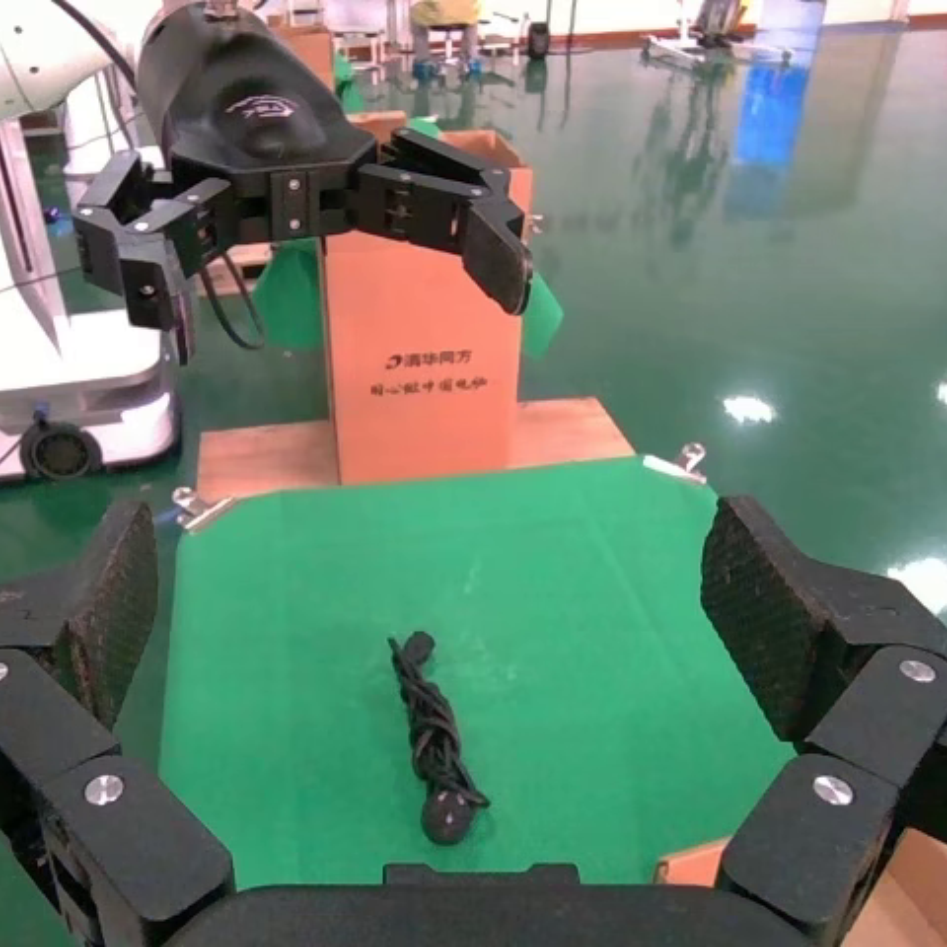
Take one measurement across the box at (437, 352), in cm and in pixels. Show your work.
Physical size: about 38.8 cm
Edge pixels: (330, 360), (519, 346)
Apparent size = sqrt((519 - 330)^2 + (360 - 346)^2) = 190 px
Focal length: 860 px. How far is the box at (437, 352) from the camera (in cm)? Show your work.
Distance = focal length * physical size / apparent size = 860 * 38.8 / 190 = 175.6 cm
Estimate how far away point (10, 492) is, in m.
2.293
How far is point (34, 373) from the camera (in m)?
2.121
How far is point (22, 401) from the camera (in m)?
2.137
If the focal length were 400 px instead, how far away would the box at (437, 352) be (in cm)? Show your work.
Distance = focal length * physical size / apparent size = 400 * 38.8 / 190 = 81.7 cm
